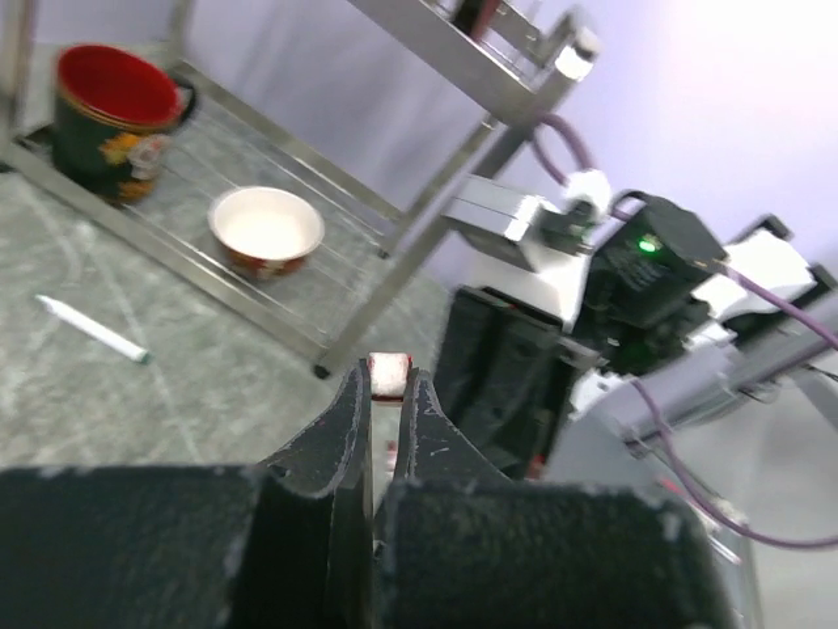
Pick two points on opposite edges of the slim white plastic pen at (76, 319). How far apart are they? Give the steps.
Physical size ≈ 10.9 cm
Opposite edges: (36, 296), (148, 360)
Size in the image = sqrt((148 - 36)^2 + (360 - 296)^2) = 129 px
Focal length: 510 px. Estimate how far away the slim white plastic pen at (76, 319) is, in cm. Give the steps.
Depth = focal length * physical size / size in the image = 510 * 10.9 / 129 = 43.1 cm
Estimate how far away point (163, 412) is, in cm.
45.4
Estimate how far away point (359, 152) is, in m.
0.820
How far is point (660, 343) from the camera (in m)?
0.337
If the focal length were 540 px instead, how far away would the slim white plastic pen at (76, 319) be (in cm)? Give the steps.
Depth = focal length * physical size / size in the image = 540 * 10.9 / 129 = 45.6 cm
